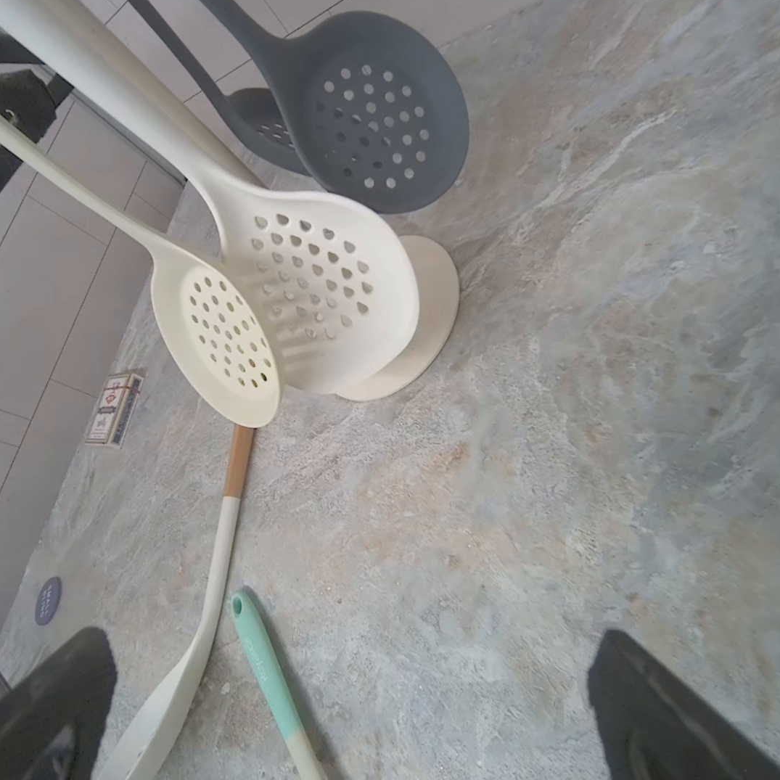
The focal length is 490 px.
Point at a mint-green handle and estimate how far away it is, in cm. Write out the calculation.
Position in the image: (255, 642)
Opposite edges: (236, 592), (291, 735)
Size in pixels = √((291 − 236)² + (735 − 592)²) = 153 px
True size ≈ 10.5 cm
Depth = focal length × true size / size in pixels = 490 × 10.5 / 153 = 33.6 cm
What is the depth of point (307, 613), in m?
0.352
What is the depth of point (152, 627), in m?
0.447
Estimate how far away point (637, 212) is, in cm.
30.7
